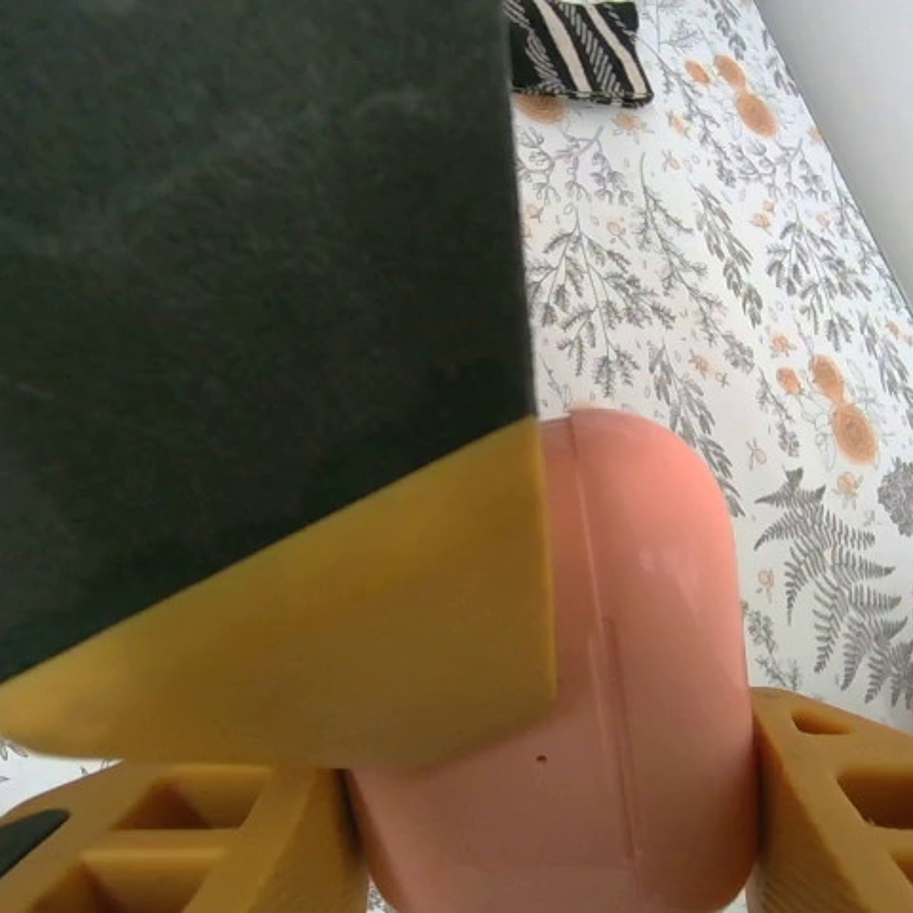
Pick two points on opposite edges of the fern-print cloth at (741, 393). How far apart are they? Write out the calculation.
True span ~ 42.2 cm
Edge pixels: (595, 106), (911, 725)
Span in pixels = sqrt((911 - 595)**2 + (725 - 106)**2) = 695 px
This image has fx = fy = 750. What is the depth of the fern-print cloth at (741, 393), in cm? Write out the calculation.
Distance = focal length * true span / span in pixels = 750 * 42.2 / 695 = 45.5 cm
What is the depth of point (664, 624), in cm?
6.9
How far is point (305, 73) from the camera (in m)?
0.04
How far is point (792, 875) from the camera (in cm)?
7.6
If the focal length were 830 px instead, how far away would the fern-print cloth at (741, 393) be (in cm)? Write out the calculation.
Distance = focal length * true span / span in pixels = 830 * 42.2 / 695 = 50.4 cm
